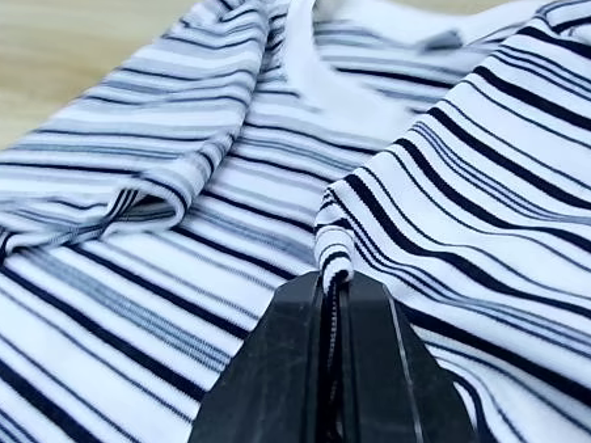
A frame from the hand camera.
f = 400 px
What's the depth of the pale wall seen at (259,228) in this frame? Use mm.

This photo doesn't show any pale wall.

between the T-shirt seen at (551,181) and the surface at (283,316) which is further from camera

the T-shirt seen at (551,181)

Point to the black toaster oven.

I can't answer that: there isn't a black toaster oven in the photo.

